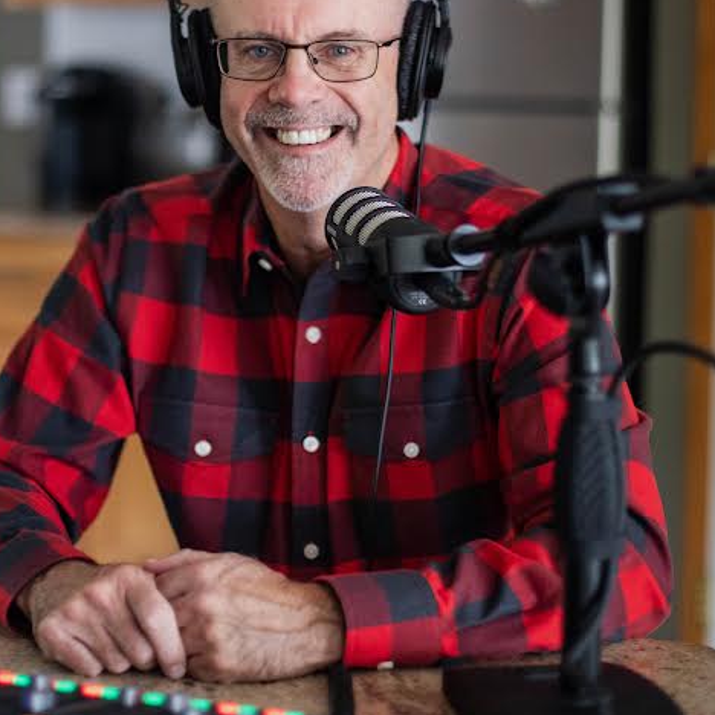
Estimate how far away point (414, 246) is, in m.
1.187
